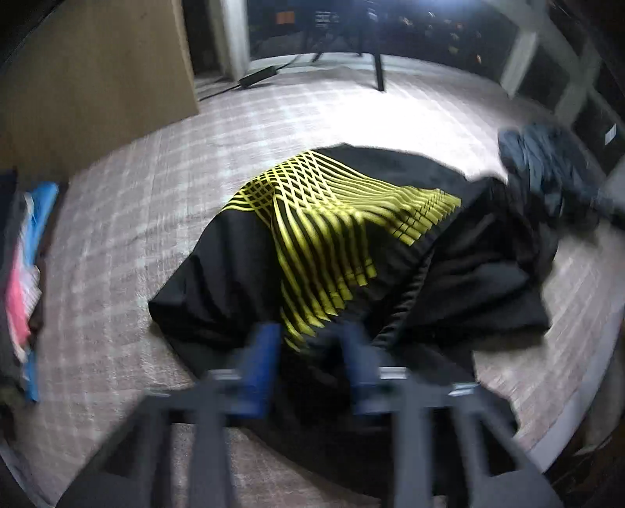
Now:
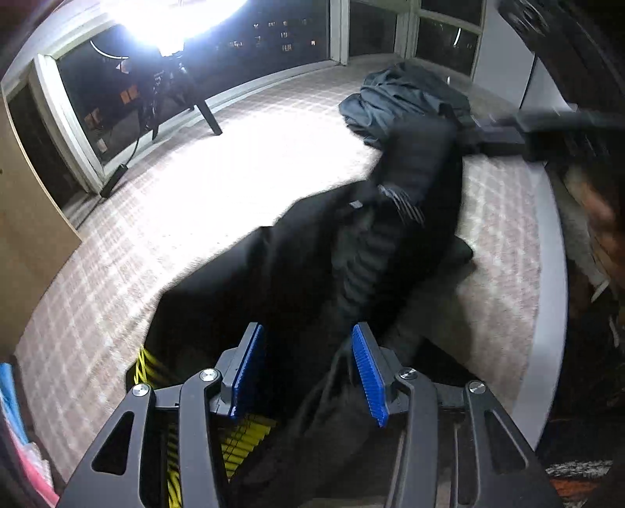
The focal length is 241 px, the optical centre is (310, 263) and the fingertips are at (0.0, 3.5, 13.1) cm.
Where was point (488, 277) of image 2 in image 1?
[542, 365]
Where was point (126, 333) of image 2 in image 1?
[206, 215]
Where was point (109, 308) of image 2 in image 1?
[200, 183]
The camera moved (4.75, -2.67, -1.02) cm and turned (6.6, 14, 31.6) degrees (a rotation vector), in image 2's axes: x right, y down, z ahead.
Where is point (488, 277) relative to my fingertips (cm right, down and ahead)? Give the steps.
In image 1: (542, 365)
Lens distortion: too large to triangulate
Depth by eye ≈ 22.7 cm
Right of the camera ≈ 20.9 cm
Down from the camera ≈ 1.6 cm
Offset = (right, down, depth) − fingertips = (20.9, 1.6, 22.7) − (0.0, 3.5, 13.1) = (20.9, -1.9, 9.6) cm
Between the fingers? no
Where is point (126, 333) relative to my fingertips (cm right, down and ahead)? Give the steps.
In image 1: (206, 215)
Lens distortion: too large to triangulate
Depth by eye ≈ 20.5 cm
Right of the camera ≈ -21.0 cm
Down from the camera ≈ 8.0 cm
Offset = (right, down, depth) − fingertips = (-21.0, 8.0, 20.5) − (0.0, 3.5, 13.1) = (-21.0, 4.5, 7.4) cm
Between the fingers? no
